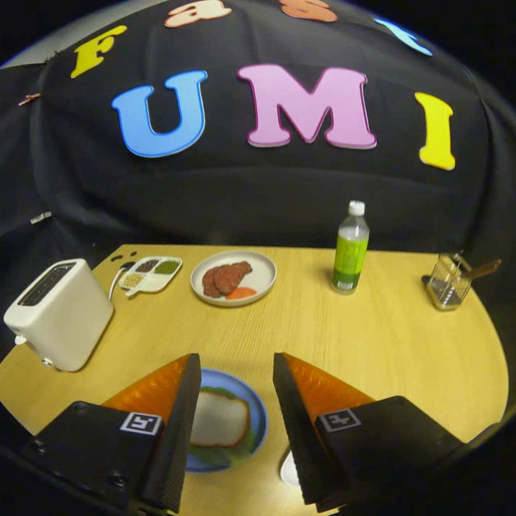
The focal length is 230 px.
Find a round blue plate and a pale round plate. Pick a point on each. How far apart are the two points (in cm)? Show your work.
Round blue plate: at (255, 401), depth ~ 26.1 cm
Pale round plate: at (262, 276), depth ~ 54.5 cm
Offset across the image ~ 18.0 cm
Depth offset = 54.5 - 26.1 = 28.4 cm
Distance = sqrt(offset across the image**2 + depth offset**2) = sqrt(18.0**2 + 28.4**2) = 33.6 cm
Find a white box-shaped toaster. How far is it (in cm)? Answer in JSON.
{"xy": [59, 315], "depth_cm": 30.7}
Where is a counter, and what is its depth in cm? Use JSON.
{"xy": [388, 344], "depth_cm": 31.8}
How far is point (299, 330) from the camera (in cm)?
39.2
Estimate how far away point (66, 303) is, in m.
0.33
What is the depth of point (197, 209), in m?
0.71
